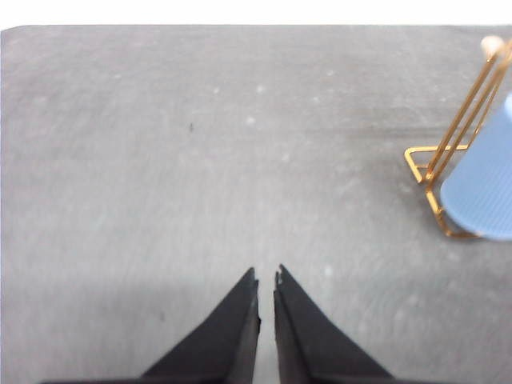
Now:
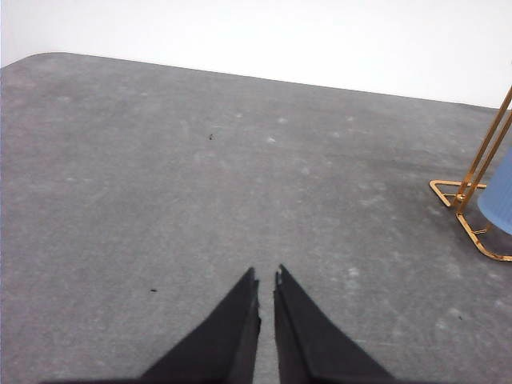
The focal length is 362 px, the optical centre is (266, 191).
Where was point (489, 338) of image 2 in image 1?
[438, 322]
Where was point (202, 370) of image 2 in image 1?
on the gripper
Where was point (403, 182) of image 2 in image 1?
[379, 154]
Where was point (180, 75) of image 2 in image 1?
[149, 38]
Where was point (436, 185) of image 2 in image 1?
[411, 154]
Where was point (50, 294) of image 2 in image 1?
[82, 335]
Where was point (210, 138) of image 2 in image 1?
[191, 130]
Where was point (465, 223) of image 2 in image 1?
[432, 200]
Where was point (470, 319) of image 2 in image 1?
[424, 305]
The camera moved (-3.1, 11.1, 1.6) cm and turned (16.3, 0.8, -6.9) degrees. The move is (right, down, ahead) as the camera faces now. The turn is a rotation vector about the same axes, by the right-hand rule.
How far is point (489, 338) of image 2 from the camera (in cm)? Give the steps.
Match in image 1: (438, 322)
Lens distortion: small
Without the rotation = (438, 322) rotated by (-16.3, -0.8, 6.9) degrees = (435, 479)
Shift in y = 479 − 338 = 141 px
Pixels from centre = 479 − 191 = 288 px
Depth = (focal length × move down − pixels from centre × move ahead) / shift = (362 × 11.1 − 288 × 1.6) / 141 = (4018.2 − 460.8) / 141 = 3557.4 / 141 = 25.2 cm
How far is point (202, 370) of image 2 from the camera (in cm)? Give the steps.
Match in image 1: it moves with the camera, so can't triangulate
Depth ≈ 7.1 cm
